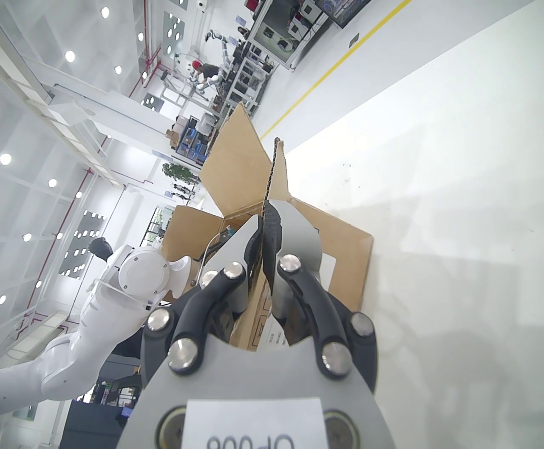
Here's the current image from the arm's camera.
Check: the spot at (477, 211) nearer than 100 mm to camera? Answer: No.
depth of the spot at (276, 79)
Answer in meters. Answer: 4.300
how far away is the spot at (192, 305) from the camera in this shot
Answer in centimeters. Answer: 7.1
